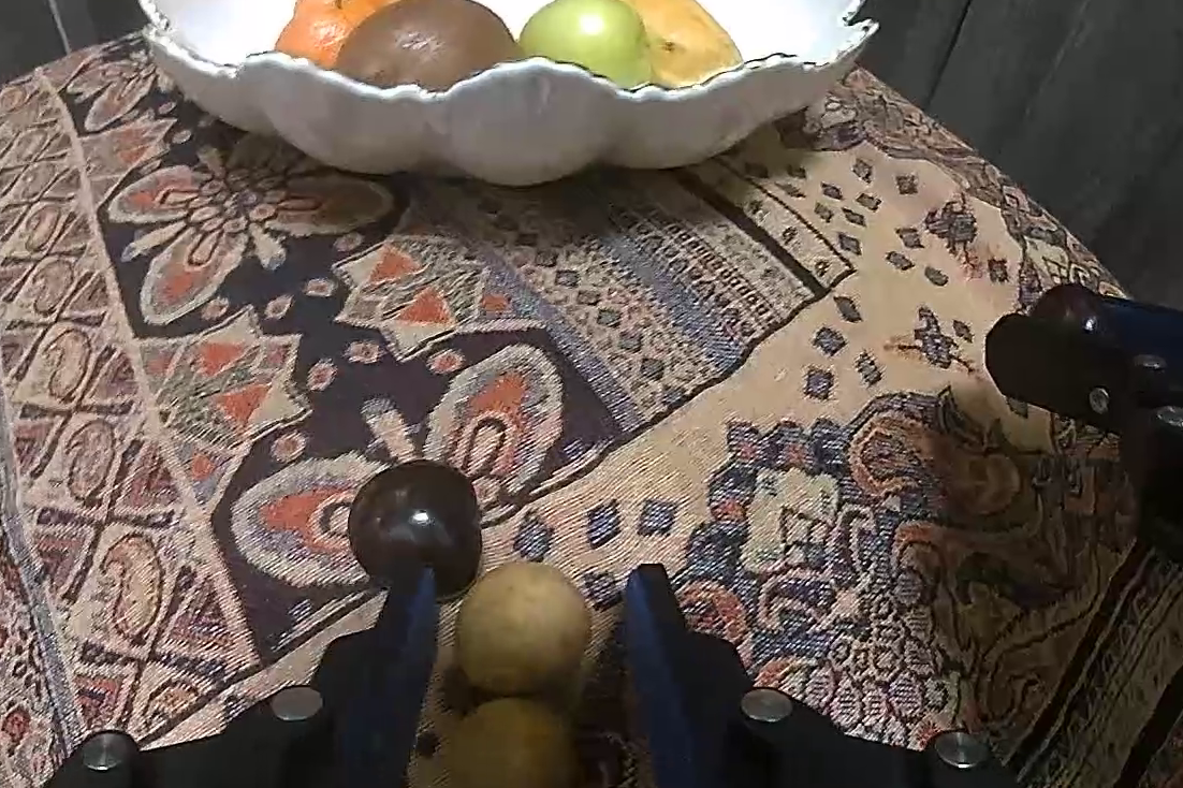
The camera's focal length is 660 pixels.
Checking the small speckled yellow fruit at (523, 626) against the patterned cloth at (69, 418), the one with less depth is the small speckled yellow fruit.
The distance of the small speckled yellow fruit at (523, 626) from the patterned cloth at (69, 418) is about 144 millimetres.
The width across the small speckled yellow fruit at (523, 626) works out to 25 millimetres.
